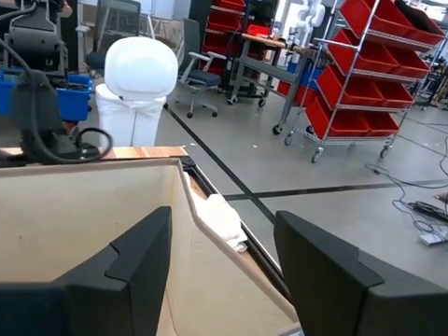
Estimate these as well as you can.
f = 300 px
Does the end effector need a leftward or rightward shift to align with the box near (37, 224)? Confirmed: left.
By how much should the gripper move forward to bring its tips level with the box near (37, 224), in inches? 8.5 inches in the pointing direction.
